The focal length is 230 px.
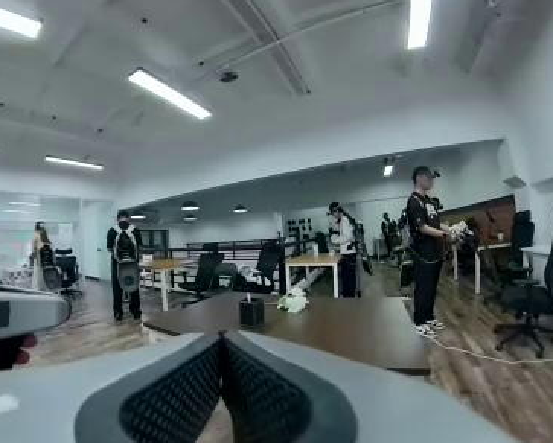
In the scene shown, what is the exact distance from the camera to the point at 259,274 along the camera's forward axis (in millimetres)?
3313

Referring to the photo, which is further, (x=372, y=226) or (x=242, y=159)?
(x=372, y=226)

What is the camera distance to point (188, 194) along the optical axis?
4408 mm

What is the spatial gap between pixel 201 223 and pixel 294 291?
204.50 inches

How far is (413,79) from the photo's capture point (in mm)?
2944

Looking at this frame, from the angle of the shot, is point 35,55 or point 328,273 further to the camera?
point 328,273

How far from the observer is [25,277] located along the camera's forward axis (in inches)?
95.99

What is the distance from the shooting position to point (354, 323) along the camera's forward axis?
1.01 metres

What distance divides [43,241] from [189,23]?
12.531 feet

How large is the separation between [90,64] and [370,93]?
13.268ft

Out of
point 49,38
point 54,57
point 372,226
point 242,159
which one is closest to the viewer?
point 49,38

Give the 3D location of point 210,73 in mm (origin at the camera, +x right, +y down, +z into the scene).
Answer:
(-659, -1644, 2215)

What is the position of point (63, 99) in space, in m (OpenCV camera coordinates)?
(-3.470, -2.131, 2.564)

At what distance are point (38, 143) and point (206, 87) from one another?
13.386ft

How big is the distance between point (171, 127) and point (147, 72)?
111.10 inches

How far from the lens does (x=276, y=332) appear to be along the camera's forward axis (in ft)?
3.12

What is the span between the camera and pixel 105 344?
6.315 feet

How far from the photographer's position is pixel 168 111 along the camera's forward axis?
12.308ft

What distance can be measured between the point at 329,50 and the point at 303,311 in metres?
3.17

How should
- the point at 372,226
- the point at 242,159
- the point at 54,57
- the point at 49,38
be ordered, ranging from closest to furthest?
the point at 49,38 → the point at 54,57 → the point at 242,159 → the point at 372,226

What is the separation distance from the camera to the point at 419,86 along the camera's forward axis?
2.92 metres

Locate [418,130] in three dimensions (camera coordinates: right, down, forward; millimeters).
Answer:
(1987, -1228, 2946)
